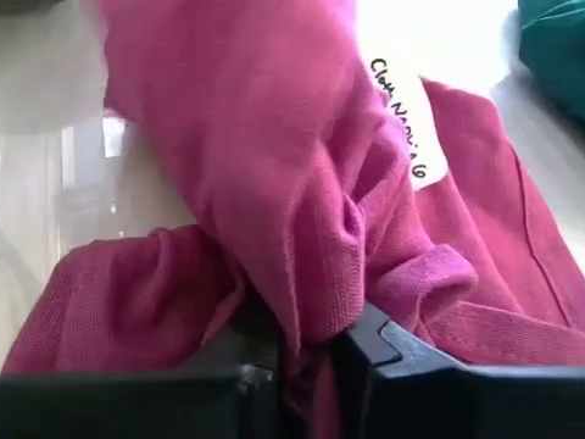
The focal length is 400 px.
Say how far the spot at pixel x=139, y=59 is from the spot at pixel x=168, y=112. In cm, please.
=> 1.6
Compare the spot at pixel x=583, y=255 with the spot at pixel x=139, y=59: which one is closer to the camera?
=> spot at pixel x=139, y=59
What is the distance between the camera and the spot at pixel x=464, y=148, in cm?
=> 14.7
